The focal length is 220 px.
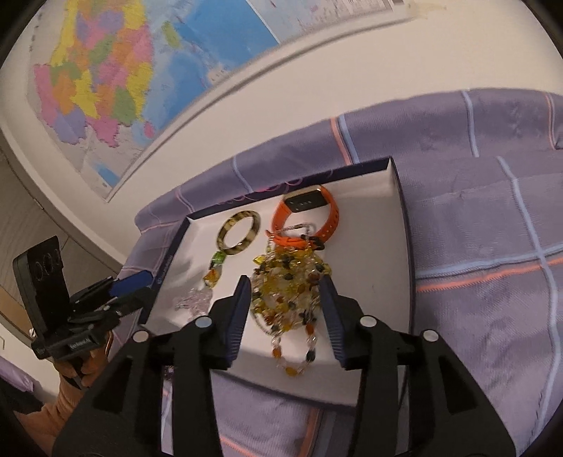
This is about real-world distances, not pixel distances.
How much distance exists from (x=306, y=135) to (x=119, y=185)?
22.07 inches

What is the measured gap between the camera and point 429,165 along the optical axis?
0.572 feet

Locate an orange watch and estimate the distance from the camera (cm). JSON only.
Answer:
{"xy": [310, 218], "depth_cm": 21.3}

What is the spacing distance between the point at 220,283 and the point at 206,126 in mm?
236

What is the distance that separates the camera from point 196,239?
1.040 feet

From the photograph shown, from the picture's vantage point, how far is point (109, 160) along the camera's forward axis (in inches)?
16.11

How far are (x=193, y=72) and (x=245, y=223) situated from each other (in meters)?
0.225

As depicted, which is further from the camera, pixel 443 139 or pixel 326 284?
pixel 443 139

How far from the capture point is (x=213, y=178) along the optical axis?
0.355 m

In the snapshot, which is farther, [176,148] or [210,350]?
[176,148]

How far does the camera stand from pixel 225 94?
0.249m

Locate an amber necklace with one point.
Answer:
[289,292]

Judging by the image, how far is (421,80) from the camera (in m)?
0.166

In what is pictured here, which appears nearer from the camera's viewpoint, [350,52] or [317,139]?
[350,52]

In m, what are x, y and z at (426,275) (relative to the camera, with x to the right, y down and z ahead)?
(0.099, 0.034, 0.124)

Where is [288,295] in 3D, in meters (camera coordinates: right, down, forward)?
(0.004, 0.055, 0.165)

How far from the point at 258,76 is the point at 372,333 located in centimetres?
28.1

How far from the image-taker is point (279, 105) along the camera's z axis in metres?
0.249

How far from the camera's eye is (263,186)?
32.8 cm
